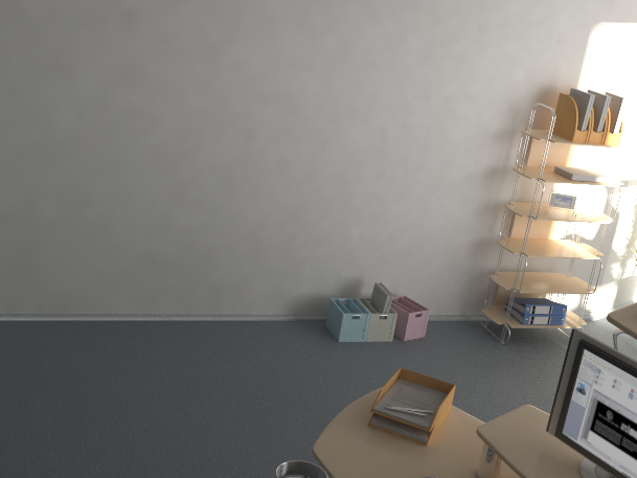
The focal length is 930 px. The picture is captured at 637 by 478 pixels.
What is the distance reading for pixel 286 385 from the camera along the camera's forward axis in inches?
202

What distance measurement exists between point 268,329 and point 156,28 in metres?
1.95

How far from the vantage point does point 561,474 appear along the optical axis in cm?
293

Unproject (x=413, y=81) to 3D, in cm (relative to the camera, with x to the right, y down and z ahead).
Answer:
(58, -97, 571)

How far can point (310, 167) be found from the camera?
18.7 ft

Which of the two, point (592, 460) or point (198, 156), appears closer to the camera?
point (592, 460)

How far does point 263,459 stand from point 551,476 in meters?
1.80

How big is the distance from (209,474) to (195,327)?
157 centimetres

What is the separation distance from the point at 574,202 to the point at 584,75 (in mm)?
831

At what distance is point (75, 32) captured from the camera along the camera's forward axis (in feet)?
16.3

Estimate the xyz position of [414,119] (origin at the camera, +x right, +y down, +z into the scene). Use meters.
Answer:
(0.60, -0.74, 5.80)

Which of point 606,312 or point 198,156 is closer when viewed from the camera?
point 198,156

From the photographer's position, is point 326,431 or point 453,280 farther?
point 453,280

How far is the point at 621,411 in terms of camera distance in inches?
111

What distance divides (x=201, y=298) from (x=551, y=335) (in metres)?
2.44

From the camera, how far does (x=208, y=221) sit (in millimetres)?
5593

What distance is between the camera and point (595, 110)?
5.87m

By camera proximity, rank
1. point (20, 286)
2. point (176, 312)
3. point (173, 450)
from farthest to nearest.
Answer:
point (176, 312), point (20, 286), point (173, 450)

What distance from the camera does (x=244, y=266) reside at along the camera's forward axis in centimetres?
577

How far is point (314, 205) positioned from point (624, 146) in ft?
6.57

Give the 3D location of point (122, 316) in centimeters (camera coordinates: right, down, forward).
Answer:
(-119, 47, 561)

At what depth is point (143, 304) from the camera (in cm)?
564

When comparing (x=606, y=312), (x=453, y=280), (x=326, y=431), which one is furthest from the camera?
(x=606, y=312)
